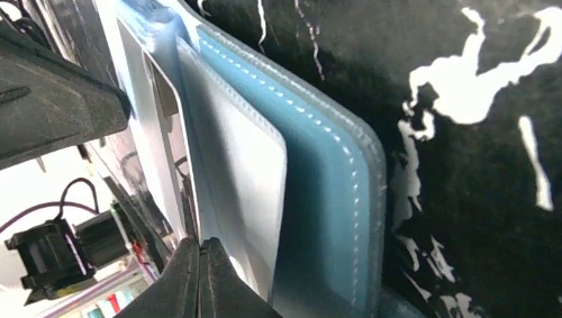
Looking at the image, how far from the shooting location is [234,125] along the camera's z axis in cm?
10.7

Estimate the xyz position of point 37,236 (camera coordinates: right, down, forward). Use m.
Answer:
(-0.271, 0.086, 0.506)

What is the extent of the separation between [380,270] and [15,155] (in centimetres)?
13.9

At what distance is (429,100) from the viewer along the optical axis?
6.9 centimetres

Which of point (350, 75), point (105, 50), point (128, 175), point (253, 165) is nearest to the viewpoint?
point (350, 75)

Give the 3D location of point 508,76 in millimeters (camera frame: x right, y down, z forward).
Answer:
(24, -9, 58)

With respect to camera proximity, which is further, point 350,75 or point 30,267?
point 30,267

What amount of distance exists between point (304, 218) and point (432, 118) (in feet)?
0.121

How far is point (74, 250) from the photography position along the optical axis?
0.527 metres

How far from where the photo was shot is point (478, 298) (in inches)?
3.09

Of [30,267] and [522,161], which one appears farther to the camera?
[30,267]

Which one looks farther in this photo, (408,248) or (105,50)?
(105,50)

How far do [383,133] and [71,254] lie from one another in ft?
1.710

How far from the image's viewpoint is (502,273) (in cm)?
7.2

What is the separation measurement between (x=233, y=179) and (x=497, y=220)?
6.5 centimetres

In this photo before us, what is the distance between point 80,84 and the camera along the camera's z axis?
0.540 feet

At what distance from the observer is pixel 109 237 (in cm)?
54.8

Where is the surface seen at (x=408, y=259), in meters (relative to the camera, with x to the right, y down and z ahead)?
(0.022, 0.018, 0.091)

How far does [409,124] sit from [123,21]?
0.102 metres

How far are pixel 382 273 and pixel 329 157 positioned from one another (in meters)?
0.032

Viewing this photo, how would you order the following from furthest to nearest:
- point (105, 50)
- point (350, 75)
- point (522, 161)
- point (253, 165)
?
point (105, 50)
point (253, 165)
point (350, 75)
point (522, 161)

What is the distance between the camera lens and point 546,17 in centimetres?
5.2

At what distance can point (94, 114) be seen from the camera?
169mm
